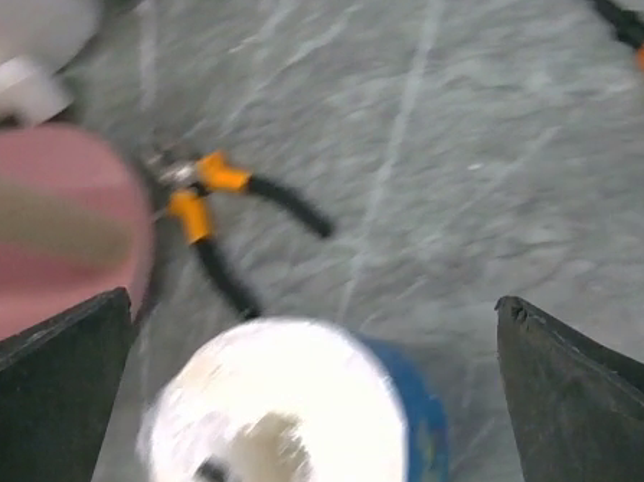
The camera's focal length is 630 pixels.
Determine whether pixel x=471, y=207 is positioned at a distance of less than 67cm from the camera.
yes

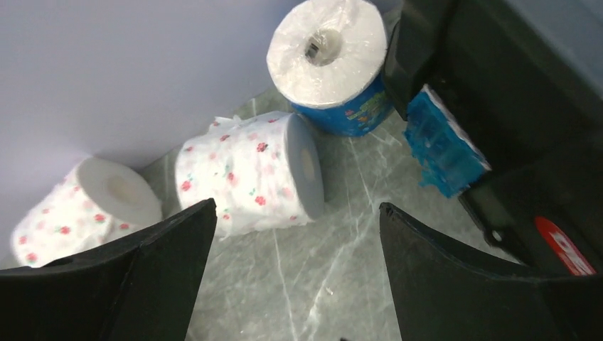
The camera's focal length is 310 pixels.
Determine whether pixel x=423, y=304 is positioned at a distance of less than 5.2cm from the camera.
no

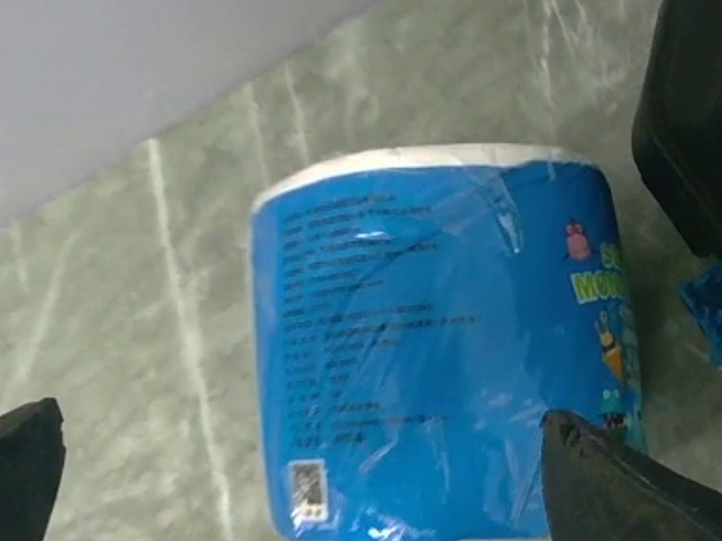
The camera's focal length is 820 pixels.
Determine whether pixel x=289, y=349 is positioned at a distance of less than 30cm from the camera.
yes

